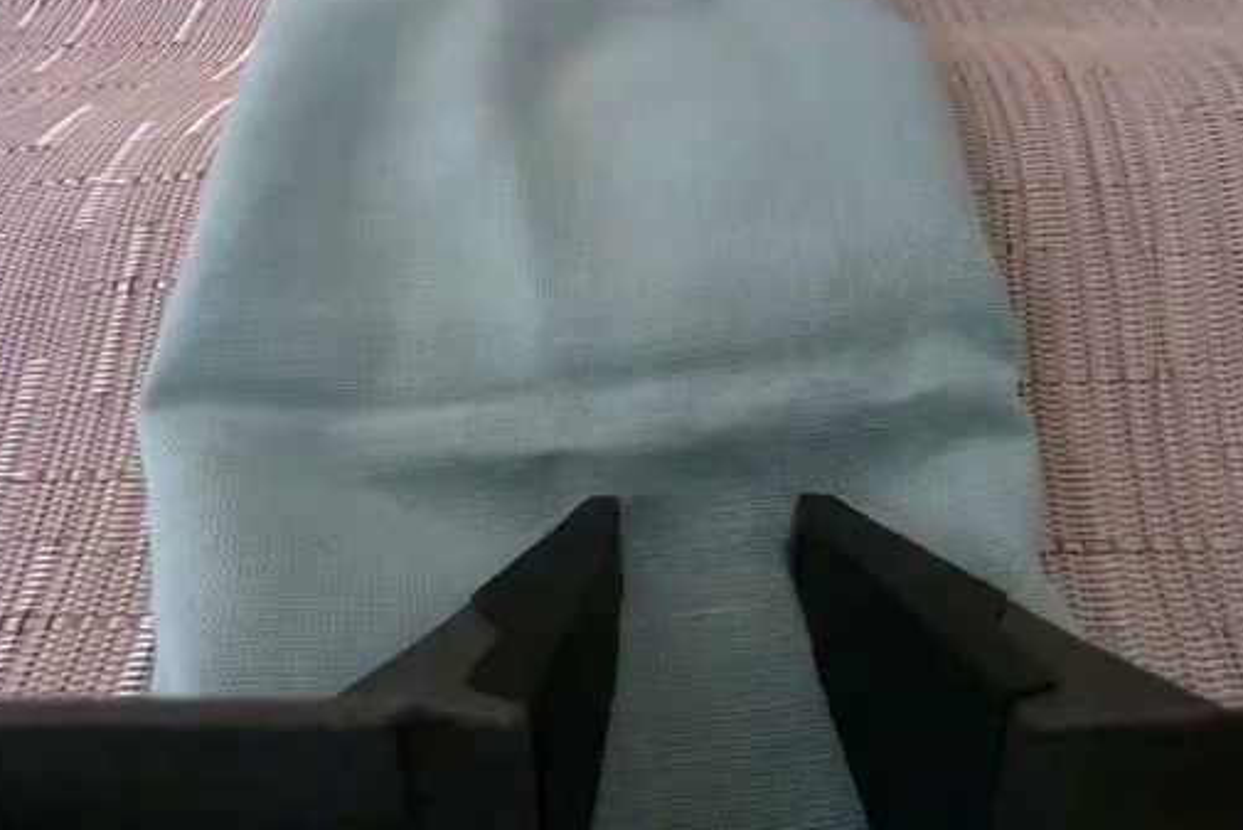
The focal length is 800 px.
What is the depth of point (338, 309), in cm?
12.7
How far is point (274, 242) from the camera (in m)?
0.131
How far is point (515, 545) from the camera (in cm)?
11.0
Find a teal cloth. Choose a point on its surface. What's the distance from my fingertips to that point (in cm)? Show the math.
Where the fingertips would meet: pixel (713, 535), depth ~ 11.0 cm
Teal cloth: pixel (591, 267), depth ~ 12.8 cm
Forward = object depth - fingertip depth = 12.8 - 11.0 = 1.8 cm
Right of the fingertips ~ -1.8 cm
Down from the fingertips ~ -4.0 cm
Straight-line distance = sqrt(forward**2 + right**2 + down**2) = sqrt(1.8**2 + (-1.8)**2 + (-4.0)**2) = 4.7 cm
